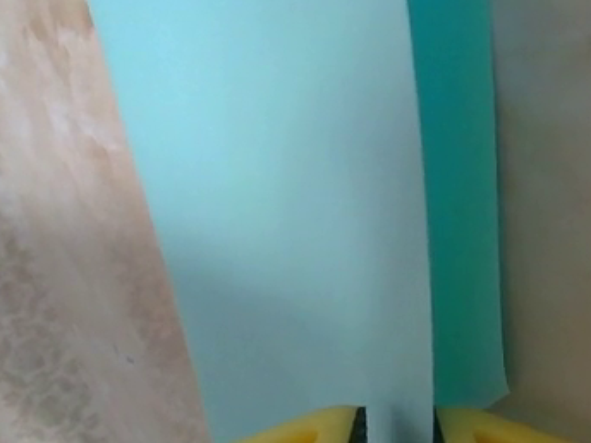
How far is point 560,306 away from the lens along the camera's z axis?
0.267 feet

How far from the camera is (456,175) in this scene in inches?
3.22

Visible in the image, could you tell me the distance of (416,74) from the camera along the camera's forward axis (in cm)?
7.8

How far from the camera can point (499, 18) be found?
73 mm

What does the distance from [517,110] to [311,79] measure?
3.4cm

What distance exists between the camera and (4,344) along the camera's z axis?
0.386 m

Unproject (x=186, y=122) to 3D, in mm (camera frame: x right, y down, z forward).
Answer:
(-21, -19, 135)

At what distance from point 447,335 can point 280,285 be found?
0.044m

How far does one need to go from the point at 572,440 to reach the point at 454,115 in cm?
4.7

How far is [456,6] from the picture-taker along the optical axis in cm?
7.3

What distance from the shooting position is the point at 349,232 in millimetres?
104

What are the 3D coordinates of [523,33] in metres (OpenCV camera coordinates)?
(0.025, -0.021, 0.071)

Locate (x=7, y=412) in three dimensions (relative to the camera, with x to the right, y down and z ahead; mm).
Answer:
(-178, 120, 460)

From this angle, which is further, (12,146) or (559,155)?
(12,146)

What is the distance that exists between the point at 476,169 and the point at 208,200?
0.071m

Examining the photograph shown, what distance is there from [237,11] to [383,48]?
0.033m

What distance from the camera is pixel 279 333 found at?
13.5 centimetres

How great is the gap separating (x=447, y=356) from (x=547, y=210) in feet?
0.084

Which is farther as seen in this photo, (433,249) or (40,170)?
(40,170)

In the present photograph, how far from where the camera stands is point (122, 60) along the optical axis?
14.7 centimetres

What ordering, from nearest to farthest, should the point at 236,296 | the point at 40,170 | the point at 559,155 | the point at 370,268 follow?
1. the point at 559,155
2. the point at 370,268
3. the point at 236,296
4. the point at 40,170

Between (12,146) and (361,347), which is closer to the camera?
(361,347)

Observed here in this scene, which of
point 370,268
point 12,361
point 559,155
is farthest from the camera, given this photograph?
point 12,361
